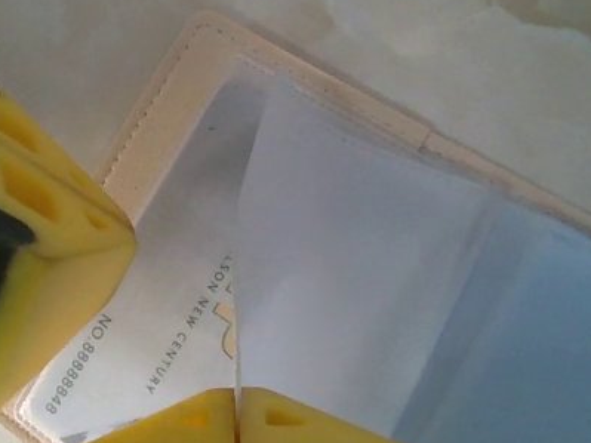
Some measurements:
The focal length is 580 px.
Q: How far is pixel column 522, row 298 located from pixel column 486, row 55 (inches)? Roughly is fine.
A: around 2 inches
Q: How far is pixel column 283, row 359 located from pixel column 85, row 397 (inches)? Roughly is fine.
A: around 2 inches
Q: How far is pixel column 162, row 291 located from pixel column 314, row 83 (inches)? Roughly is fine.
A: around 2 inches
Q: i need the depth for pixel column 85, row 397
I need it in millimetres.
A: around 130 millimetres
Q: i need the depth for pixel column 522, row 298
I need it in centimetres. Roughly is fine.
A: around 12 centimetres
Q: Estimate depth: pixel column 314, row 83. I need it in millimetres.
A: around 132 millimetres
